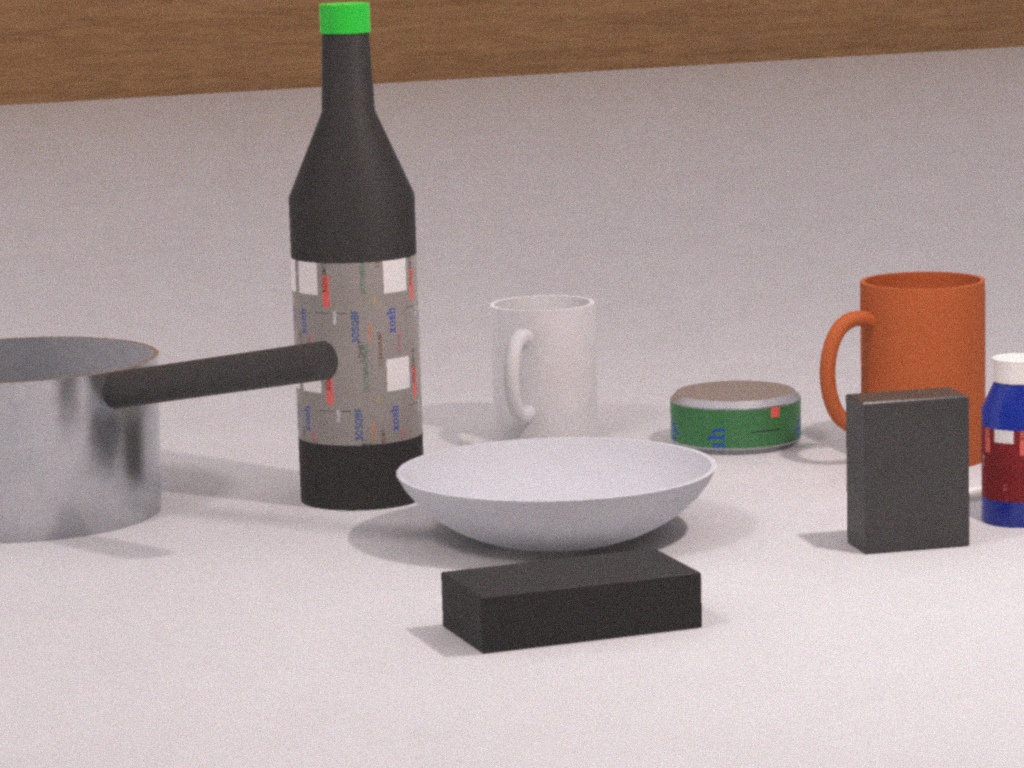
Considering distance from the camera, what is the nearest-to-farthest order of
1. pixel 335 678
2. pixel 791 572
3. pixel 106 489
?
pixel 335 678
pixel 791 572
pixel 106 489

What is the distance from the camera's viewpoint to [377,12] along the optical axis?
16.605ft

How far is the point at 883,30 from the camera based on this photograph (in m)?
5.365

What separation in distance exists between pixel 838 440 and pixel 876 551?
330 mm

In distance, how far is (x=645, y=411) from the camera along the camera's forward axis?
224.3 centimetres

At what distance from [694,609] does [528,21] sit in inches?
140.74

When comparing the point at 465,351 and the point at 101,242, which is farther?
the point at 101,242

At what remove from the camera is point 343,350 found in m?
1.932

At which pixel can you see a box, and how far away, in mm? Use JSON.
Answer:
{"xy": [907, 470], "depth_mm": 1793}

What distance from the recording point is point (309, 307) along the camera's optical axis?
1938 millimetres

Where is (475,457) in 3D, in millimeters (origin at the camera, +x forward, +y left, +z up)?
(1930, 22, -44)

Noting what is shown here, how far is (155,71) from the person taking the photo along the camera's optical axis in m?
4.955

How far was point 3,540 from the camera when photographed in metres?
1.887

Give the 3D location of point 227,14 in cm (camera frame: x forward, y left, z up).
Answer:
(498.0, 43.7, 56.7)

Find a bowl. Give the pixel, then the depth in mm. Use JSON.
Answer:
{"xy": [557, 480], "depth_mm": 1933}

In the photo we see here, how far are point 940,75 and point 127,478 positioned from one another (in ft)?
10.429

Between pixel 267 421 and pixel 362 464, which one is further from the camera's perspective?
pixel 267 421

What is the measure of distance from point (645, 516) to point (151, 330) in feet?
3.126

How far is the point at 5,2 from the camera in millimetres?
4860
